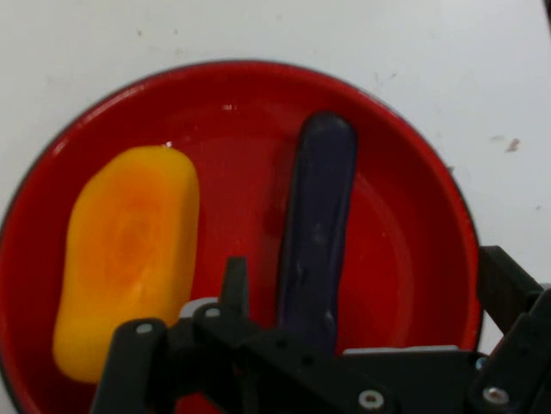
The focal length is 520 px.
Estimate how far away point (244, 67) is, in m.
0.303
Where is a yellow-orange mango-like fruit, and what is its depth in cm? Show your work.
Location: (131, 247)
Edge pixels: (65, 256), (192, 273)
Apparent size = sqrt((192 - 65)**2 + (273 - 256)**2) = 128 px
True size ~ 5.9 cm
Depth = focal length * true size / apparent size = 520 * 5.9 / 128 = 24.0 cm
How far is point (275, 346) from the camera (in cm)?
11.2
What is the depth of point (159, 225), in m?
0.245
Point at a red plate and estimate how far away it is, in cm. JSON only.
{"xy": [234, 116], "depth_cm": 31.8}
